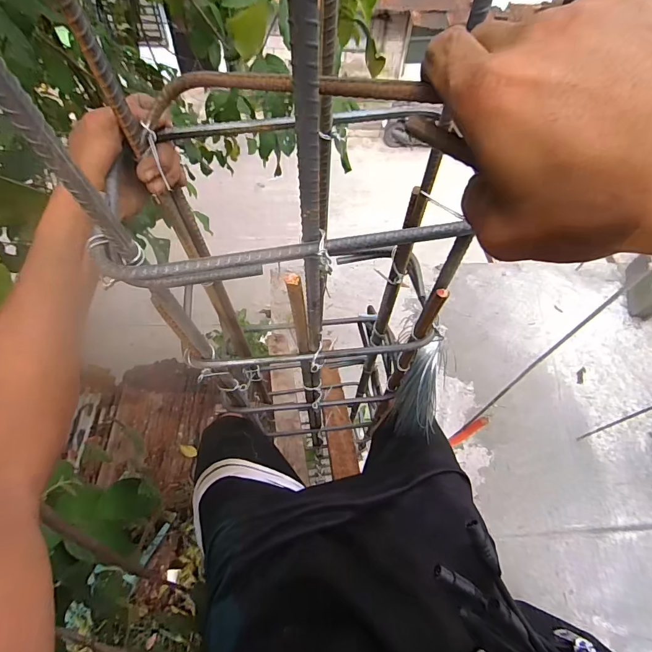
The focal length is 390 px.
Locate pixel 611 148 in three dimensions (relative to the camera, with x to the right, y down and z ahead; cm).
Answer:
(8.4, -5.2, 11.5)

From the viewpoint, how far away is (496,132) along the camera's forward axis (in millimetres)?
133

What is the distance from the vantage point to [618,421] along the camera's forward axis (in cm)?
197.9

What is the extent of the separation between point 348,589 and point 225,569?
213 mm

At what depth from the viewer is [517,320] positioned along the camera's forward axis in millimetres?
2328

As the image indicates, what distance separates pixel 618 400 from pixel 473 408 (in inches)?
32.40

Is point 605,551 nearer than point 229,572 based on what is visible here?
No

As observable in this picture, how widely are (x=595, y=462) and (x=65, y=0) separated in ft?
7.846

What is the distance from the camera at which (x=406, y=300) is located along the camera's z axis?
237.8 centimetres

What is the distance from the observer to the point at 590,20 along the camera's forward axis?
0.403 ft

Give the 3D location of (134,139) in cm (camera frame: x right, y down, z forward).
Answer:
(-15.3, -14.9, 31.3)

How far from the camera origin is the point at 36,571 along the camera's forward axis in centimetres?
21.9

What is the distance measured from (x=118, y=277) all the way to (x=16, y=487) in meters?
0.147

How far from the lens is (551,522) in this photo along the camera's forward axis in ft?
5.809

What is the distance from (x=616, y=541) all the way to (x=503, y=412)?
69.2 centimetres

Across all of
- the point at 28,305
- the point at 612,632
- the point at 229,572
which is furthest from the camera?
the point at 612,632

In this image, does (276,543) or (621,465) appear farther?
(621,465)

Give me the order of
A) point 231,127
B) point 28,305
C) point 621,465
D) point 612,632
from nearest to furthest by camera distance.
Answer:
point 28,305
point 231,127
point 612,632
point 621,465

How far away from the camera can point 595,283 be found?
2.421 meters

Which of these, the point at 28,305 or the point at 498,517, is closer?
the point at 28,305

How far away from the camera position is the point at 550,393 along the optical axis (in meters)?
2.069

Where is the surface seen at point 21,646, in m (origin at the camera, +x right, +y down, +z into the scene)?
(-0.143, 0.151, 0.185)

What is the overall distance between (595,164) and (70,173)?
235 millimetres
